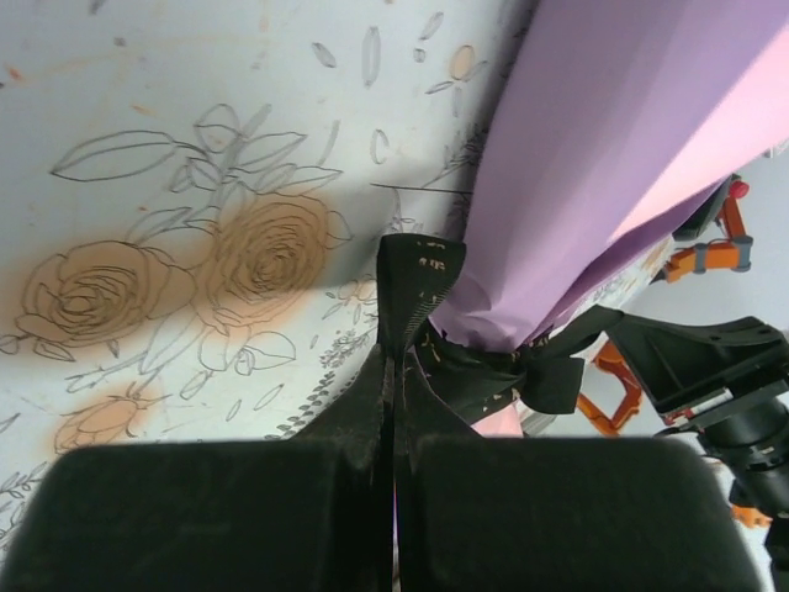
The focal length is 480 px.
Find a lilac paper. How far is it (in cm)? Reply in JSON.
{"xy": [618, 79], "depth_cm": 11.8}
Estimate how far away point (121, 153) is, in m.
0.085
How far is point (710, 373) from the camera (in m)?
0.353
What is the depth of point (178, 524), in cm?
3.0
